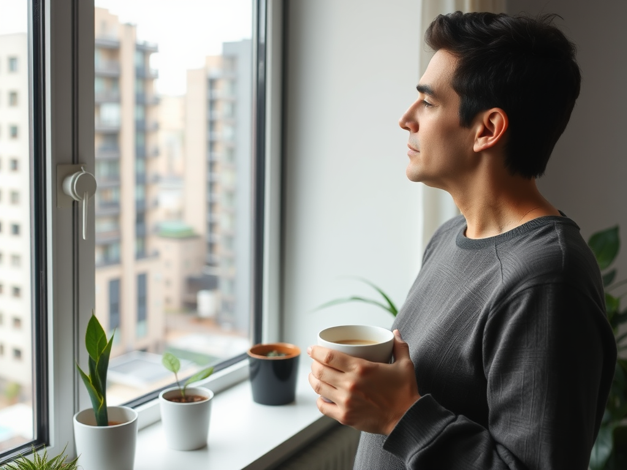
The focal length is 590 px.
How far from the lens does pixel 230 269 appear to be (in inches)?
72.8

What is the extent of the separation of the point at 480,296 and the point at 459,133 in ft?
0.94

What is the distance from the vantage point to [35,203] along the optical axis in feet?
3.79

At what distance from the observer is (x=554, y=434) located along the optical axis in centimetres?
77

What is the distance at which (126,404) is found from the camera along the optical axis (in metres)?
1.45

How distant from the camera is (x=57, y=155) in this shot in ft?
3.79

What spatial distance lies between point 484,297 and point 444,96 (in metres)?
0.36

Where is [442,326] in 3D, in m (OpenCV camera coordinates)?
(0.21, 0.15, 0.97)

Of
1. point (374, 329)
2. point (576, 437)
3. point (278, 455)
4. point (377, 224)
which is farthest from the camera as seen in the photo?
point (377, 224)

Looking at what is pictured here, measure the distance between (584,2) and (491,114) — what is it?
1.51 meters

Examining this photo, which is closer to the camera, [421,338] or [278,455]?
[421,338]

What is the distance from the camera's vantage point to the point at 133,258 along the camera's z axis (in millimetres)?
1504

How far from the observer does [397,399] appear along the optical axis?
88 centimetres

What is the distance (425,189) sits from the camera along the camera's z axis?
1.59 m

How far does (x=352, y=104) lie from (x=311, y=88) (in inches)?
6.3

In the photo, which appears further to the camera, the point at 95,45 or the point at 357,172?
the point at 357,172

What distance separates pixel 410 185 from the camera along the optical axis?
1680 mm

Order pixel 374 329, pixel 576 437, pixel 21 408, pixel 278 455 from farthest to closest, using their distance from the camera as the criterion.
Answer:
pixel 278 455 > pixel 21 408 > pixel 374 329 > pixel 576 437

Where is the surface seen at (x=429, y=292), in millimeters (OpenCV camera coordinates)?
(221, 110, 1118)

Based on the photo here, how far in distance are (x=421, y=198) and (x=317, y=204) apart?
1.19 feet

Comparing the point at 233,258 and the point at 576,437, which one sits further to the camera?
the point at 233,258

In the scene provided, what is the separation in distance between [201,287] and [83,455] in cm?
72

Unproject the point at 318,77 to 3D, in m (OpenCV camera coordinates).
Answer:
(0.02, -0.49, 1.82)
